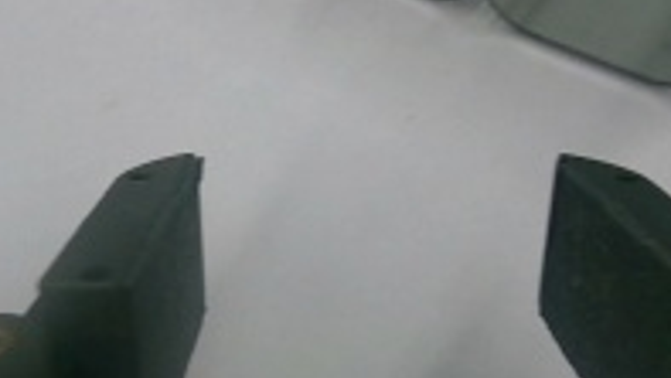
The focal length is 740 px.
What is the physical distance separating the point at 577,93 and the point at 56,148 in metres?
0.132

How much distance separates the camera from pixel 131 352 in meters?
0.075

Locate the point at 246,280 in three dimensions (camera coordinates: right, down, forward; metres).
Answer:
(-0.019, 0.020, 0.162)

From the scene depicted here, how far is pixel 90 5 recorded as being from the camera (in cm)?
22.5

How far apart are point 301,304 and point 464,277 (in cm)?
3.5

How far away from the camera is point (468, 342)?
14.6 cm

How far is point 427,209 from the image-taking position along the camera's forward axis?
0.165 metres

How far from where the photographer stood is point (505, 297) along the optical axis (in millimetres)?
150

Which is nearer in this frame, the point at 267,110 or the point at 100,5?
the point at 267,110

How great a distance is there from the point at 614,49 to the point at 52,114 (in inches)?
5.71

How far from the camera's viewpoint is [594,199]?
9.4 cm

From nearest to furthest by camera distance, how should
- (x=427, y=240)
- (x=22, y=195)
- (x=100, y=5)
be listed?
(x=427, y=240), (x=22, y=195), (x=100, y=5)

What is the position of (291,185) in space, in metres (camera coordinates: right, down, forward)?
(-0.010, -0.001, 0.175)

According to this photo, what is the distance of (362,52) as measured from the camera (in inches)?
7.70

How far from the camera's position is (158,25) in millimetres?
215

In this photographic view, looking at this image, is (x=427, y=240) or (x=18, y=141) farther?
(x=18, y=141)

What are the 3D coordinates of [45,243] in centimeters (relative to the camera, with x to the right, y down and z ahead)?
(-7.0, 1.3, 17.7)

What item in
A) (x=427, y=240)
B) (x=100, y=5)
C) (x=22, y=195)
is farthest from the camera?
(x=100, y=5)

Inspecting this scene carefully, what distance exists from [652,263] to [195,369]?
0.326 ft

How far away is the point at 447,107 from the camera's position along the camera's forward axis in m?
0.181

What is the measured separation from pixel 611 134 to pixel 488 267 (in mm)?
44

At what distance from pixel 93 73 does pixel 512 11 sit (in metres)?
0.114

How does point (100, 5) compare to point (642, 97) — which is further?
point (100, 5)
